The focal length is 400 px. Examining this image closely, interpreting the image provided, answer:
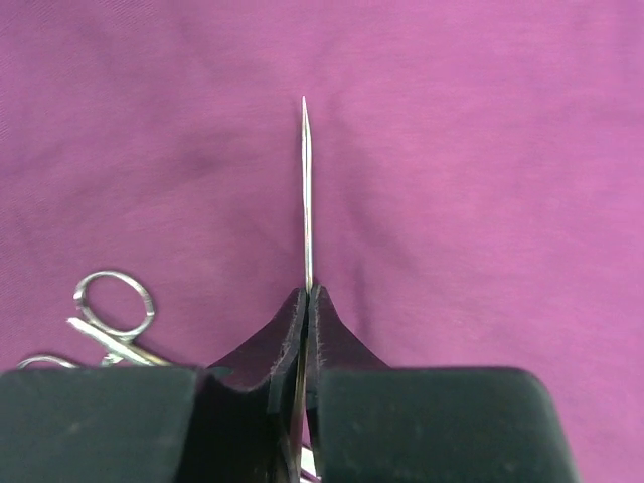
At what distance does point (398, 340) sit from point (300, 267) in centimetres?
5.1

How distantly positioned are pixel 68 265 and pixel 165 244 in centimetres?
3.5

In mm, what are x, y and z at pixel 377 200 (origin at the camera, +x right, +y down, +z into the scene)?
(20, -16, 147)

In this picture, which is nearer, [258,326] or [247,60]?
[247,60]

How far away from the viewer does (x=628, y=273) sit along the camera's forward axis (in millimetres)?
164

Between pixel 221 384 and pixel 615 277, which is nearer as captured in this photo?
pixel 221 384

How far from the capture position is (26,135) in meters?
0.13

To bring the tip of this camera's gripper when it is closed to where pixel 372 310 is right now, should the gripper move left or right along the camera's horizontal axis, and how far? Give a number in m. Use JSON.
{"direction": "right", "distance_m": 0.024}

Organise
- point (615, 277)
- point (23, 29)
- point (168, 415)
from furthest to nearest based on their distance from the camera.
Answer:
point (615, 277) → point (23, 29) → point (168, 415)

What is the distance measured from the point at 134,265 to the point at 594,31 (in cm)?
18.6

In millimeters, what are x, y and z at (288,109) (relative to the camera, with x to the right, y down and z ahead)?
(-12, -47, 138)

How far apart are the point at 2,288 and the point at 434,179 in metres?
0.16

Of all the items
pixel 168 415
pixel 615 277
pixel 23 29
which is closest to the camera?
pixel 168 415

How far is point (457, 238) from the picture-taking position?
0.504 feet

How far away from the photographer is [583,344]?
16.9cm

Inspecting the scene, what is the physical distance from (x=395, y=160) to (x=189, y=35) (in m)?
0.08

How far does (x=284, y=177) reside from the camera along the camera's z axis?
0.468 feet

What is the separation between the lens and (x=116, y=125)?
0.438 ft

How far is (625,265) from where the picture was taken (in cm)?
16.3

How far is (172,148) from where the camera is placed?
0.449 feet

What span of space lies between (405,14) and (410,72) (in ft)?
0.06

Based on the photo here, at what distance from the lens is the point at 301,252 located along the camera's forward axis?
0.489 ft

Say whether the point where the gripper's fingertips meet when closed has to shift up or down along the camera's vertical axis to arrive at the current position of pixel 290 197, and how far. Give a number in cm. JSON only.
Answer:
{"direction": "up", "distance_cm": 3.6}

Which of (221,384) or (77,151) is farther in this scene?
(77,151)

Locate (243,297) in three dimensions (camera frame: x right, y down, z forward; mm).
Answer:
(-31, 20, 151)

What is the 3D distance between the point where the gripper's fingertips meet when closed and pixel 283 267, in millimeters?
15

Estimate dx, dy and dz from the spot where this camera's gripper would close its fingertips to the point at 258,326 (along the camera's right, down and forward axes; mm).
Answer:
(-20, 13, 5)
